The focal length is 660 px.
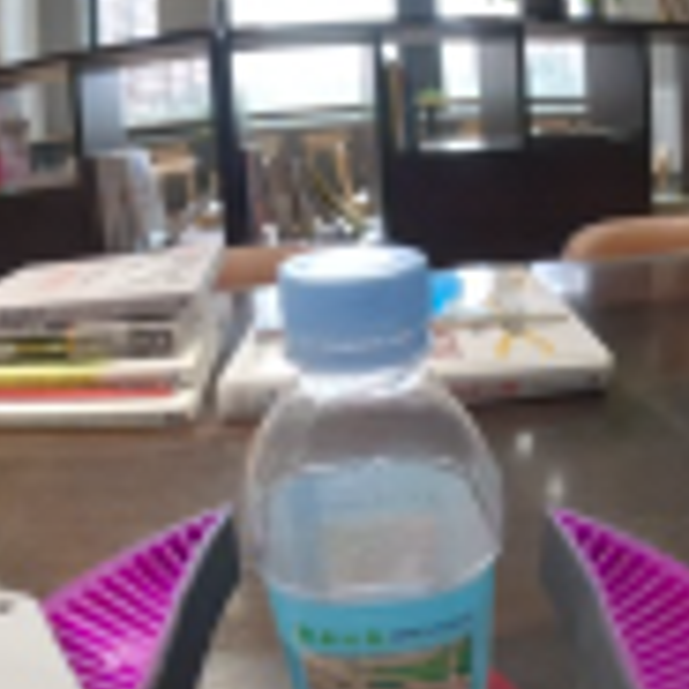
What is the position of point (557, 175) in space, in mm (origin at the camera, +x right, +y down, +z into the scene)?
(562, -436, 1622)

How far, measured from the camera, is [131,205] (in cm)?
167.0

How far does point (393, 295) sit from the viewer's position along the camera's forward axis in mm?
123

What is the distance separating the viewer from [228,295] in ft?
2.640

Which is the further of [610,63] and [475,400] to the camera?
[610,63]

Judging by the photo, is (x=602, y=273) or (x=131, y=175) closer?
(x=602, y=273)

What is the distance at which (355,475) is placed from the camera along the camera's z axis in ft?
0.422

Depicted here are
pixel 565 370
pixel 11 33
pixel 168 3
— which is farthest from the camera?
pixel 11 33

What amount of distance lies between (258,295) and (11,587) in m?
0.545

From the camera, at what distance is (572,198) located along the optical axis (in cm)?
165.0

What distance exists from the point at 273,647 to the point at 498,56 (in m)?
1.722

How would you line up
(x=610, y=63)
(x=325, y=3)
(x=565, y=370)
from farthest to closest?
1. (x=325, y=3)
2. (x=610, y=63)
3. (x=565, y=370)

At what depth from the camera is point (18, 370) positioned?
1.597 ft

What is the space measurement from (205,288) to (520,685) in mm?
428

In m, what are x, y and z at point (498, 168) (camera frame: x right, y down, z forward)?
(0.390, -0.442, 1.590)

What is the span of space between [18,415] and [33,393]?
24mm

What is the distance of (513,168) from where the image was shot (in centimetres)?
159.5

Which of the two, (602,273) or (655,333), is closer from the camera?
(655,333)

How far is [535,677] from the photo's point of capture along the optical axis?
0.223 meters

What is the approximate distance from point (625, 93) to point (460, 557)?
1.886 m

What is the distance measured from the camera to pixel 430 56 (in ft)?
18.575

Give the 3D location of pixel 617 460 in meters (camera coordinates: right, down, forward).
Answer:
(0.162, 0.073, 0.366)

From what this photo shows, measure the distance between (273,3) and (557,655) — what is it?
6.415 meters
